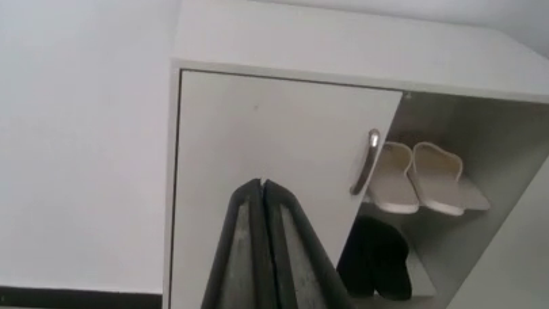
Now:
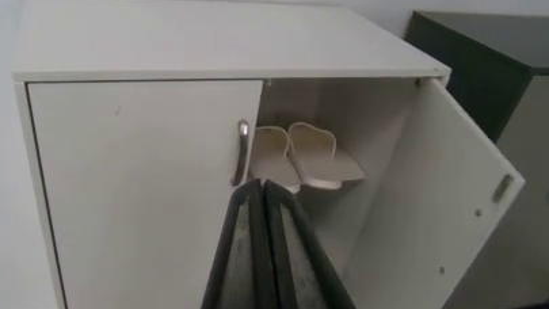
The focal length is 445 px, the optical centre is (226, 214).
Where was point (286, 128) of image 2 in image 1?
[411, 146]
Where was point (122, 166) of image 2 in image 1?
[250, 159]
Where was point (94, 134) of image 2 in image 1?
[231, 126]
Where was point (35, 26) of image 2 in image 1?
[191, 22]
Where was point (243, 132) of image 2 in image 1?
[372, 142]
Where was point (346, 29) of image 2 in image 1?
[495, 50]
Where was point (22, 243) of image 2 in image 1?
[135, 222]
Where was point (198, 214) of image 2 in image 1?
[312, 218]
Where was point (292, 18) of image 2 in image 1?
[436, 35]
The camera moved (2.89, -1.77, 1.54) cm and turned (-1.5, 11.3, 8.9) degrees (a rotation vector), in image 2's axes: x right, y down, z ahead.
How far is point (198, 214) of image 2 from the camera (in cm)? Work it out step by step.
Same point in image 1: (312, 218)
Lens distortion: small
Corrected for the turn = (312, 218) rotated by (1.5, -11.3, -8.9) degrees = (222, 200)
Disparity in x = 222 − 198 = 24 px
Pixels from centre = 222 − 226 = -4 px
Depth = (focal length × move right − pixels from centre × move ahead) / disparity = (445 × 2.89 − (-4) × 1.54) / 24 = (1286.05 − (-6.16)) / 24 = 1292.21 / 24 = 53.8 cm
